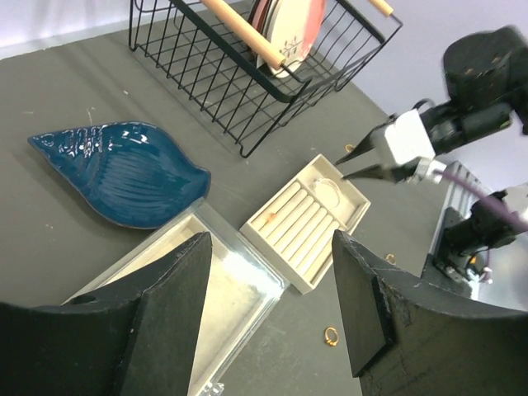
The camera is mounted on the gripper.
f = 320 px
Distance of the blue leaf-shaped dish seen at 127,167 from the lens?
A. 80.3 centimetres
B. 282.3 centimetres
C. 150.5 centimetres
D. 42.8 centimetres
D
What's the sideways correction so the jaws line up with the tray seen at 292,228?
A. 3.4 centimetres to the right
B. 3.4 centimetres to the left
A
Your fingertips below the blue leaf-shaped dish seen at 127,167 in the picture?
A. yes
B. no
A
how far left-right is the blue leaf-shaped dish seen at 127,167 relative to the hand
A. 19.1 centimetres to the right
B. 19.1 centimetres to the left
B
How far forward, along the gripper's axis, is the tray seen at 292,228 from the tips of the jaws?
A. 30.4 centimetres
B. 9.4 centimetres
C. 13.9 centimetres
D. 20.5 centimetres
D
